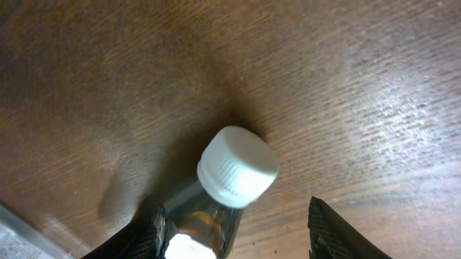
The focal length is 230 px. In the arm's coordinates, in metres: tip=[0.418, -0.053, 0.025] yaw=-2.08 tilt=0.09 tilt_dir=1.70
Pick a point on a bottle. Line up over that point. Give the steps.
Bottle: at (237, 167)
Spot straight below the gripper: (228, 208)
Gap right in the picture: about 0.003 m
Gap up in the picture: about 0.019 m
Picture right, in the arm's axes = (cos(yaw), sin(yaw)) = (cos(-2.08), sin(-2.08)) = (-0.487, -0.873)
Picture up, in the arm's axes = (-sin(yaw), cos(yaw)) = (0.873, -0.487)
Move = gap right * picture right + gap up * picture up = 0.003 * (-0.487, -0.873) + 0.019 * (0.873, -0.487) = (0.015, -0.012) m
New position = tip + move = (0.418, -0.053) + (0.015, -0.012) = (0.433, -0.065) m
Length of the move = sqrt(0.015^2 + (-0.012)^2) = 0.019 m
Lined up to begin with (within 0.02 m)? 0.019 < 0.02, so yes
